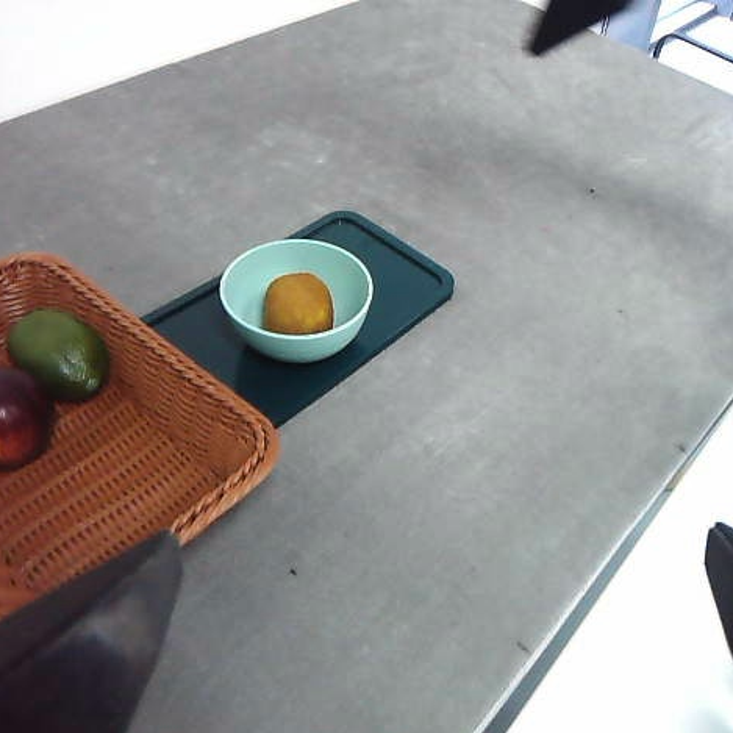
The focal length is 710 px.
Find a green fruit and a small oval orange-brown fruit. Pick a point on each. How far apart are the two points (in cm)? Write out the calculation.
Green fruit: pixel (58, 352), depth ≈ 50.1 cm
Small oval orange-brown fruit: pixel (296, 300), depth ≈ 57.4 cm
Offset in the image plane ≈ 15.7 cm
Depth offset = 57.4 - 50.1 = 7.3 cm
Total distance = √(offset in the image plane² + depth offset²) = √(15.7² + 7.3²) = 17.3 cm
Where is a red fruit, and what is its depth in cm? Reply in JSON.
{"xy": [0, 416], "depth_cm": 45.9}
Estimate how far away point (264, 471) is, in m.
0.45
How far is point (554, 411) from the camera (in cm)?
59.1
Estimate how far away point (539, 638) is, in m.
0.46
